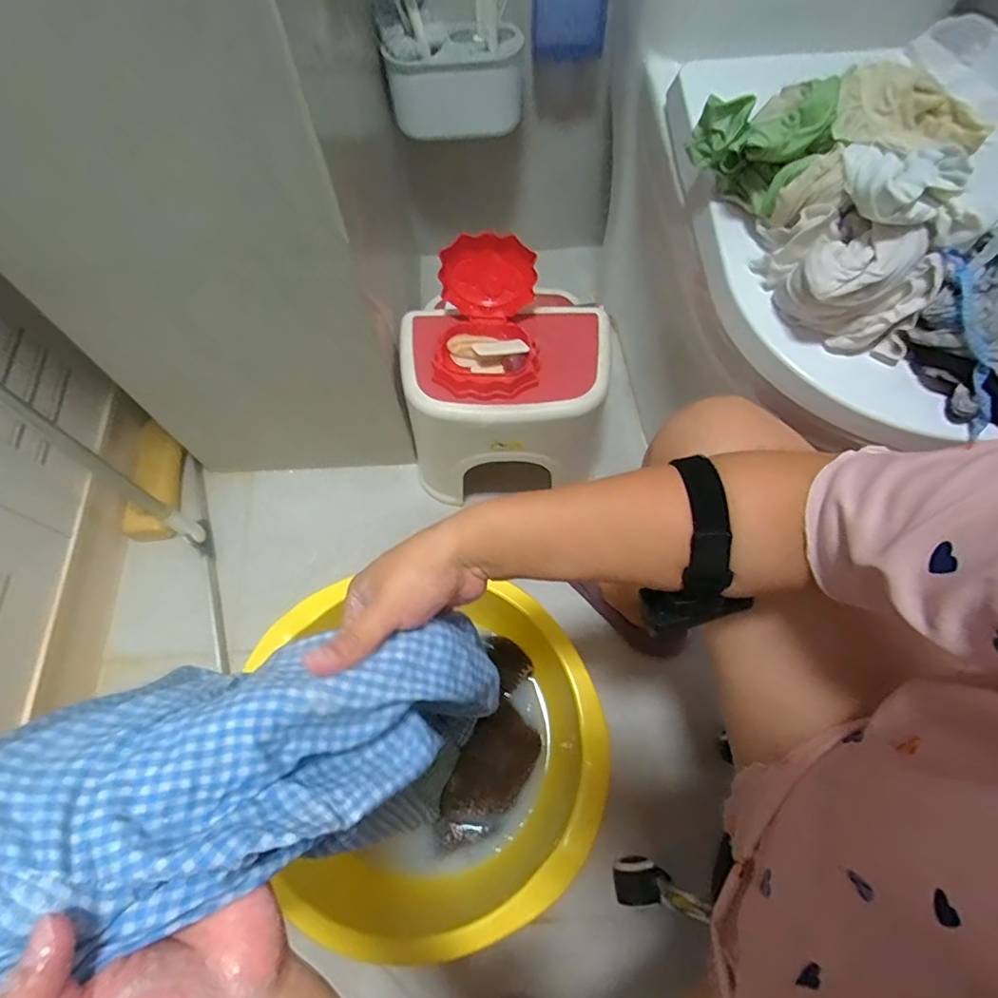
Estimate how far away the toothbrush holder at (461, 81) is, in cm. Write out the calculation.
Edges: (385, 81), (522, 81)
Real size ≈ 18.9 cm
Apparent size = 522 − 385 = 137 px
Focal length ≈ 540 px
Depth = focal length × real size ÷ apparent size = 540 × 18.9 ÷ 137 = 74.5 cm
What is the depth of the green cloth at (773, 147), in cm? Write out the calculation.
Edges: (686, 147), (833, 147)
Real size ≈ 12.3 cm
Apparent size = 833 − 686 = 147 px
Depth = focal length × real size ÷ apparent size = 540 × 12.3 ÷ 147 = 45.2 cm
